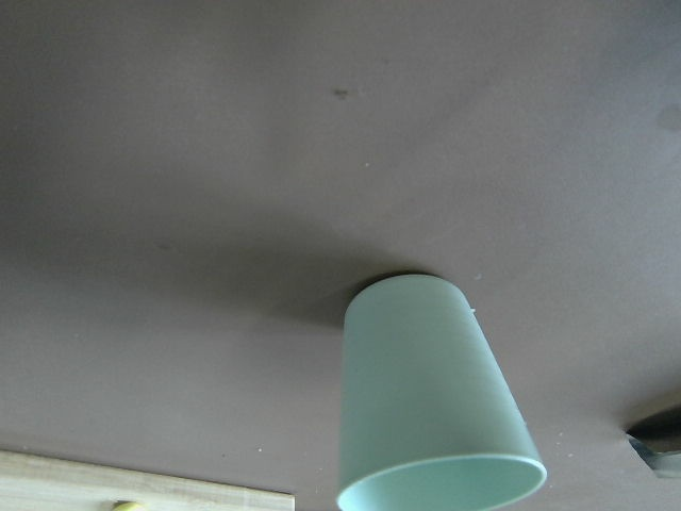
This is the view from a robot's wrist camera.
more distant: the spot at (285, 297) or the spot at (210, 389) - the spot at (210, 389)
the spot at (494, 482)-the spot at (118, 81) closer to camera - the spot at (118, 81)
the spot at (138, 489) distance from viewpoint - 0.359 m
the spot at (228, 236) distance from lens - 0.193 m
